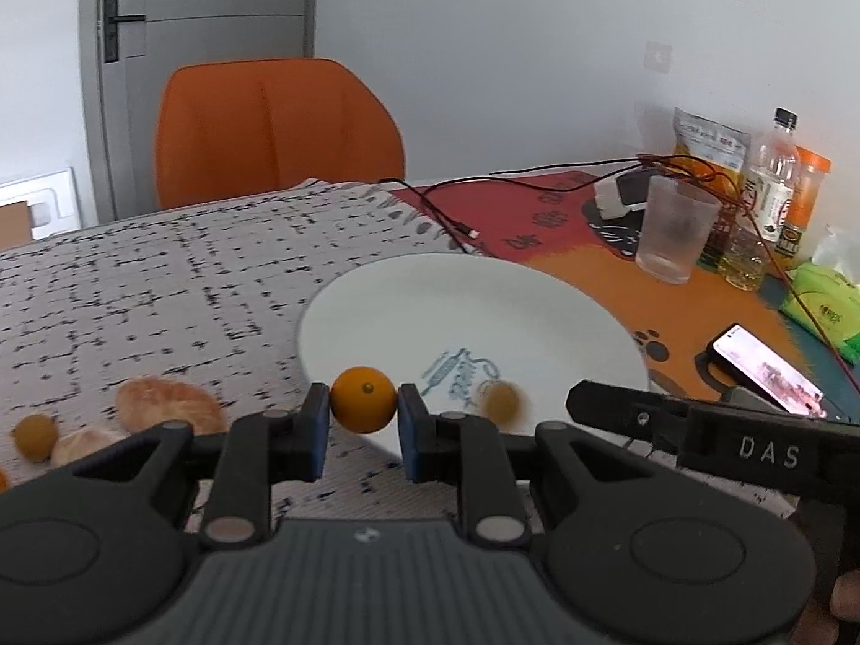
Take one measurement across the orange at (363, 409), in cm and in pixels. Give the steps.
Actual size ≈ 2.1 cm
Opposite edges: (363, 367), (363, 433)
Size in pixels = 433 - 367 = 66 px
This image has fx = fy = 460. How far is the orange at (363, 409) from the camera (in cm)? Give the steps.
Depth = focal length × actual size / size in pixels = 460 × 2.1 / 66 = 14.6 cm
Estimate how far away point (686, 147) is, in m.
0.580
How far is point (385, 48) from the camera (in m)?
1.271
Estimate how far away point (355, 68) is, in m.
1.435
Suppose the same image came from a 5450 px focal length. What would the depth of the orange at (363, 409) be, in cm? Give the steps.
Depth = focal length × actual size / size in pixels = 5450 × 2.1 / 66 = 173.4 cm
